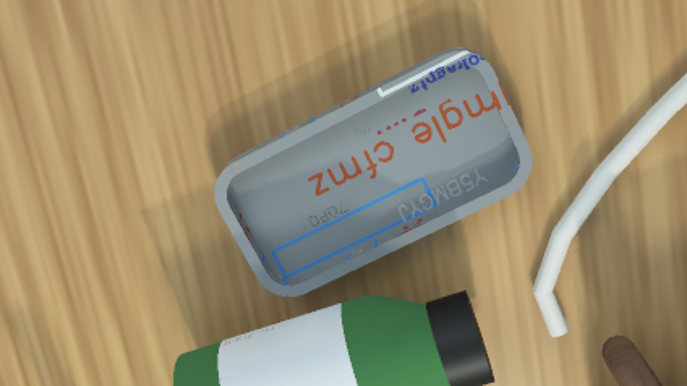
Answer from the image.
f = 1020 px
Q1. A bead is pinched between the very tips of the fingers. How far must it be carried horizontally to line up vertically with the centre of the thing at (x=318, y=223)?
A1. Approximately 1.4 centimeters

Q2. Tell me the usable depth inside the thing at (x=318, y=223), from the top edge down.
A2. Approximately 0.8 centimeters

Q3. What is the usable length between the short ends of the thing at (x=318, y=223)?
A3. Approximately 8.7 centimeters

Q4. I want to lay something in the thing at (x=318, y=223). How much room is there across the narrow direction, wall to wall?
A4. Approximately 4.0 centimeters

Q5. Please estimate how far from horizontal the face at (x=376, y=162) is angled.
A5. Approximately 0 deg

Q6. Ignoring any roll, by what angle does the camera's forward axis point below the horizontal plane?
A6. Approximately 76 deg

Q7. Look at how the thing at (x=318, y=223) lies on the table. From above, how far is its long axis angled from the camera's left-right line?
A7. Approximately 27 deg

